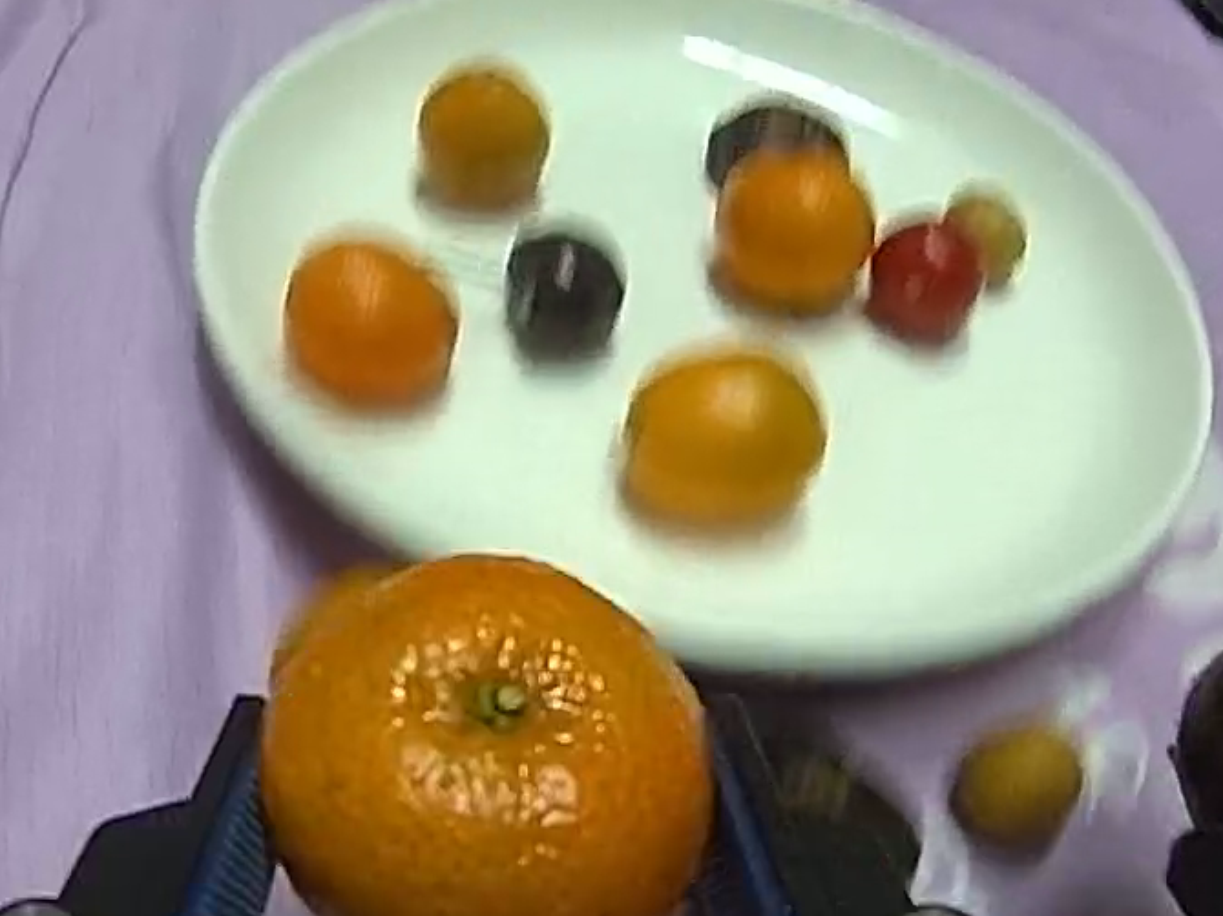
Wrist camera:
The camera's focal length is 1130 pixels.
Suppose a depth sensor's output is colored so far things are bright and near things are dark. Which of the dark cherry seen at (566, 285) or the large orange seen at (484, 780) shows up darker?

The large orange

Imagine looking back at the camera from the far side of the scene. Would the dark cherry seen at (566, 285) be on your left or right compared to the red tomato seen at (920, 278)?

Right

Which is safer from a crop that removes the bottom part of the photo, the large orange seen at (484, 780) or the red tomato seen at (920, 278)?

The red tomato

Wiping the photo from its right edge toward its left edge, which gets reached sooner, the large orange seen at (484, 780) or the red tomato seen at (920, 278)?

The red tomato

